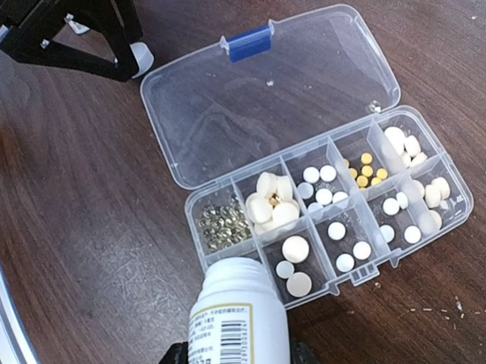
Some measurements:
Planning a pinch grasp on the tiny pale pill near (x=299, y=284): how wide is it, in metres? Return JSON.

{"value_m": 0.011}

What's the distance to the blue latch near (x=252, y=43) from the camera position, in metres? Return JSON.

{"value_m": 0.147}

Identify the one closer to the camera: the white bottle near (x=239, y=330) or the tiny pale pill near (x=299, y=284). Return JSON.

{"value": "white bottle"}

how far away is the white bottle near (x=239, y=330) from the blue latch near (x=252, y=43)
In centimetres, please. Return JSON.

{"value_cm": 13.9}

